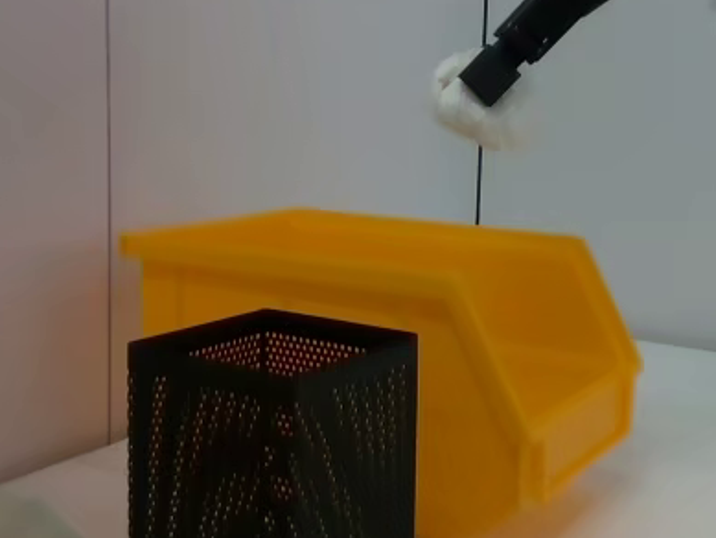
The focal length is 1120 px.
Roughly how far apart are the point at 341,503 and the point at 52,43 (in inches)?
12.02

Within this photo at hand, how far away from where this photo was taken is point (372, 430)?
373 mm

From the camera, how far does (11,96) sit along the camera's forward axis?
1.786ft

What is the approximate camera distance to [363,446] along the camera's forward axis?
0.370 meters

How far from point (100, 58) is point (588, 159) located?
1.401ft

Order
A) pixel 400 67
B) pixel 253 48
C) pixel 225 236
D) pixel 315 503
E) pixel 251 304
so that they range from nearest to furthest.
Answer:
pixel 315 503
pixel 251 304
pixel 225 236
pixel 253 48
pixel 400 67

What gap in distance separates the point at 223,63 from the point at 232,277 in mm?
194

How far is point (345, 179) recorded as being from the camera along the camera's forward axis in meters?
0.773

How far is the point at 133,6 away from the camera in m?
0.597

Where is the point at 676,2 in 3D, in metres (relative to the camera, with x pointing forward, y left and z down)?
(0.821, -0.238, -0.199)

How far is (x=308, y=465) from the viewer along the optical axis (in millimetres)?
348

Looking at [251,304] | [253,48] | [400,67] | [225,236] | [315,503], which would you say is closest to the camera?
[315,503]

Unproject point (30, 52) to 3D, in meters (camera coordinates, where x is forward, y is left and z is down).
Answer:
(0.549, 0.157, -0.105)

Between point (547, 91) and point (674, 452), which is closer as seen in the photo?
point (674, 452)

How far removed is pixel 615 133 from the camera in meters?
0.859

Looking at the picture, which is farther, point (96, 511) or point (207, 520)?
point (96, 511)

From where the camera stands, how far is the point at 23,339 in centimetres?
56.9

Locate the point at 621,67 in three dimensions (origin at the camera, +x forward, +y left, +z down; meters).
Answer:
(0.849, -0.203, -0.156)

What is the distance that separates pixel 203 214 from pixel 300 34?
0.140 m

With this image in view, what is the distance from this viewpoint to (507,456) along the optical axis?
1.462 ft

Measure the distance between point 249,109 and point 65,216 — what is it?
0.488 ft

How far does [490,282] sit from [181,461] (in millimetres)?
252

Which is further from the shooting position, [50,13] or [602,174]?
[602,174]
